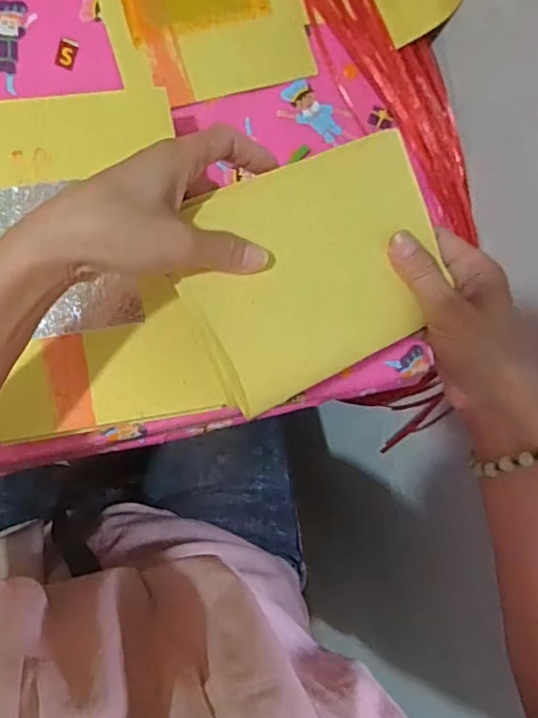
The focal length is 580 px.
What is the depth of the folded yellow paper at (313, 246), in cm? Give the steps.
Edges: (189, 311), (429, 216)
Real span ~ 14.9 cm
Span in pixels = sqrt((429 - 189)**2 + (311 - 216)**2) = 258 px
Distance from the camera = focal length * real span / span in pixels = 580 * 14.9 / 258 = 33.5 cm
